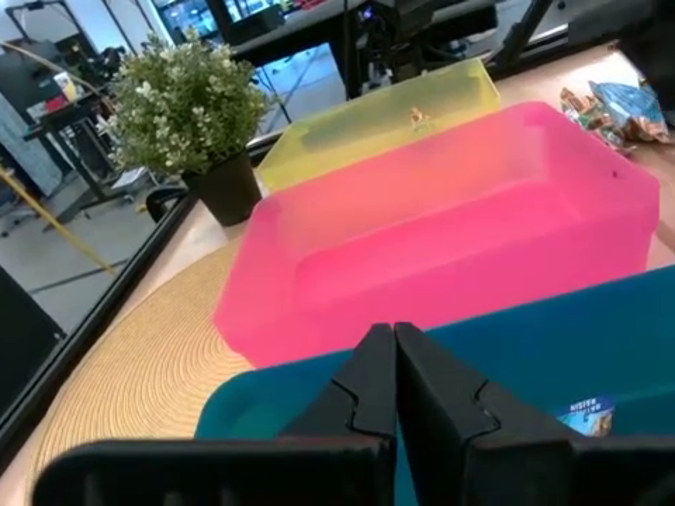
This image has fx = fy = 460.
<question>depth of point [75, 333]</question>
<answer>Estimated at 47.3 centimeters.</answer>
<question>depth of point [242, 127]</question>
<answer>Estimated at 52.4 centimeters.</answer>
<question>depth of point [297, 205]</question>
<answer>Estimated at 42.5 centimeters.</answer>
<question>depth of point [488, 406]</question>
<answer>Estimated at 6.5 centimeters.</answer>
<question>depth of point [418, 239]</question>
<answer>Estimated at 40.2 centimeters.</answer>
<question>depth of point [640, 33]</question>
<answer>Estimated at 33.4 centimeters.</answer>
